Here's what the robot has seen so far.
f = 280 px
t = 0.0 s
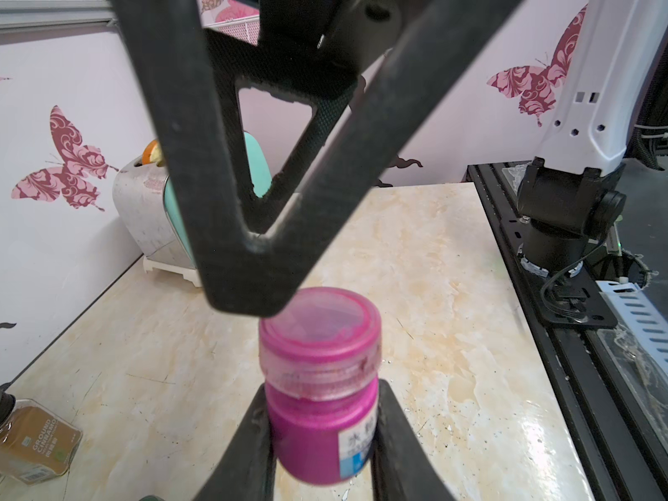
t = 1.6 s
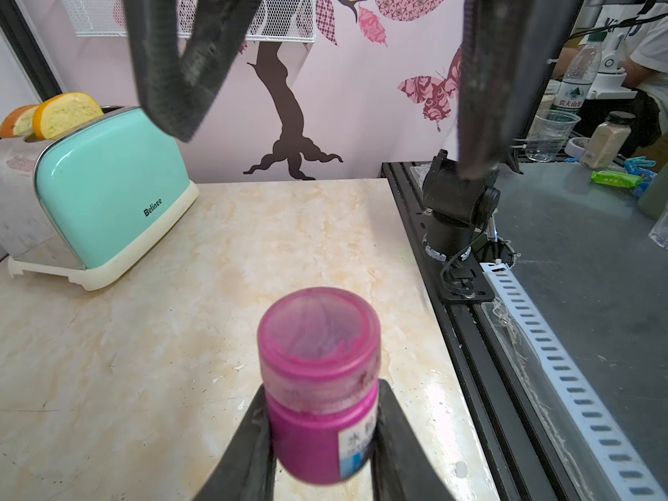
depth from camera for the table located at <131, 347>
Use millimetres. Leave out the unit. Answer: 339
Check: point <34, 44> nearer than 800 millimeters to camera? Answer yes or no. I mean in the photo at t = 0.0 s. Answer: yes
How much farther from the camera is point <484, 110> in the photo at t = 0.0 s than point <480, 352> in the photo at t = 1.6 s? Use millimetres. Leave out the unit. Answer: 263
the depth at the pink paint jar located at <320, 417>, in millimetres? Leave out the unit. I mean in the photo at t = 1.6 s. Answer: 68
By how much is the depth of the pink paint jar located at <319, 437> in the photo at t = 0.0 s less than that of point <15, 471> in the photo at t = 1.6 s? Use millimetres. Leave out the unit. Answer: 179
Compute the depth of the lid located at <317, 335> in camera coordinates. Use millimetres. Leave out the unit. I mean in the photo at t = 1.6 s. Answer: 74
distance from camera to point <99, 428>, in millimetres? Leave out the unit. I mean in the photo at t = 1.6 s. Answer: 274
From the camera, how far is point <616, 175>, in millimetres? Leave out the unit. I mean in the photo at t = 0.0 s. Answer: 293
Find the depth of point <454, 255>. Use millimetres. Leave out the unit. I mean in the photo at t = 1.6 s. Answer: 409
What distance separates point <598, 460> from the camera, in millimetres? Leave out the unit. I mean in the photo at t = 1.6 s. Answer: 270
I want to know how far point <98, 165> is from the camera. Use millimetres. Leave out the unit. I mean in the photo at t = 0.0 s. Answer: 553
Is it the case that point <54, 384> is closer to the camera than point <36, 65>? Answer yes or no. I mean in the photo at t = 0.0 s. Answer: yes
